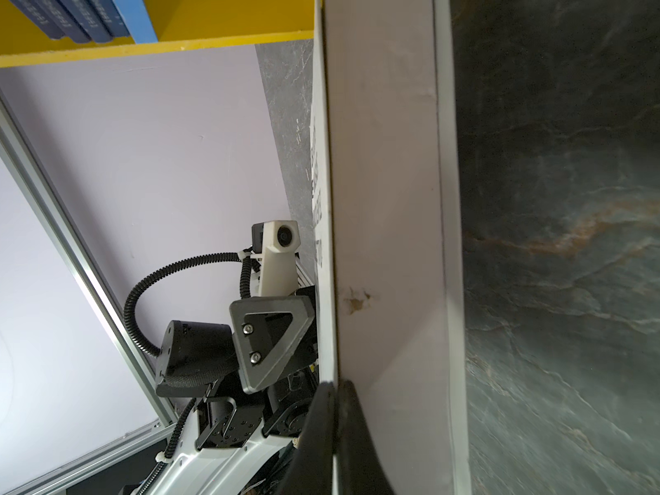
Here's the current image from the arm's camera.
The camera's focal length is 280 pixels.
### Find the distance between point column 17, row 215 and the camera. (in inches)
17.7 in from the camera.

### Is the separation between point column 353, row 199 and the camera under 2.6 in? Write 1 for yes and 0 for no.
0

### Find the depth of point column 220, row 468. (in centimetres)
The camera is 34.6 cm from point column 220, row 468.

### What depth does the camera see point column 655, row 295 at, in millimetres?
About 95 mm from the camera.

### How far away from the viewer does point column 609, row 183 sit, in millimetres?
The camera is 97 mm from point column 609, row 183.

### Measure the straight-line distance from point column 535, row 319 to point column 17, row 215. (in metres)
0.686 m

